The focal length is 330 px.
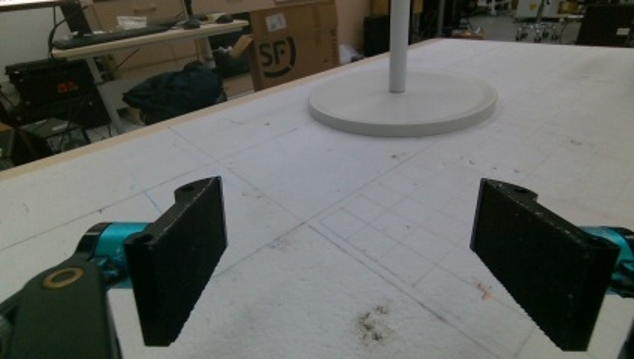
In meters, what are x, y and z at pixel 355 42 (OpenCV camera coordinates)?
(0.343, -1.243, 2.936)

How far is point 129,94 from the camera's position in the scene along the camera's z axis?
3.539 feet

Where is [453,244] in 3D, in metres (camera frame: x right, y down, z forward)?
(0.077, 0.037, 0.183)

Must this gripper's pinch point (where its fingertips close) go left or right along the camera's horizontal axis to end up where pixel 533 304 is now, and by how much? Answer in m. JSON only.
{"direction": "right", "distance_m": 0.042}

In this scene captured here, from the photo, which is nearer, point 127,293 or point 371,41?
point 127,293

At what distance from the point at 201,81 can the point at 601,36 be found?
198.1 cm

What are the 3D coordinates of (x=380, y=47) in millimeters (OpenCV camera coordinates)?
(565, -1185, 2892)

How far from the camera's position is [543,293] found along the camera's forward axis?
0.073 meters

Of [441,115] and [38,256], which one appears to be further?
[441,115]

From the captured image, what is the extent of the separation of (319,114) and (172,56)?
1.983 meters

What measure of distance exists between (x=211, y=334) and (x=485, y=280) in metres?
0.134

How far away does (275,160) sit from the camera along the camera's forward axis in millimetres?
291

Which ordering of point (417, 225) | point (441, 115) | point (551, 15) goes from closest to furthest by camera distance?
point (417, 225)
point (441, 115)
point (551, 15)

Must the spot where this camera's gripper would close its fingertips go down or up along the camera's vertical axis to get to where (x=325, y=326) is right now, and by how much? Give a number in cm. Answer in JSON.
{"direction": "down", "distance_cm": 5.9}

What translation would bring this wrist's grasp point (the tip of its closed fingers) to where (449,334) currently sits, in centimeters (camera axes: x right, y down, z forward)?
(4.7, 5.9, 2.5)

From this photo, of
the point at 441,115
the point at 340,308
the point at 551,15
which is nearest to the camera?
the point at 340,308

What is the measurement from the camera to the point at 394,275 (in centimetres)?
16.9

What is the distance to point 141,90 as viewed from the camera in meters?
1.084

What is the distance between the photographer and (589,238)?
2.50 inches

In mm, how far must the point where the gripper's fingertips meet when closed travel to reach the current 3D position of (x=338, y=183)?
136

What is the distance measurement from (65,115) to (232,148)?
2353 mm

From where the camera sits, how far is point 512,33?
2.703 m

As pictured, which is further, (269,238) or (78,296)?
(269,238)

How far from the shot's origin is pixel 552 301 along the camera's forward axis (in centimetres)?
7.1

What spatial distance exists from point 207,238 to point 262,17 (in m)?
1.550

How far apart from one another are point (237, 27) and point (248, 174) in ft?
4.245

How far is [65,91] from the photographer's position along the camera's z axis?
2.005m
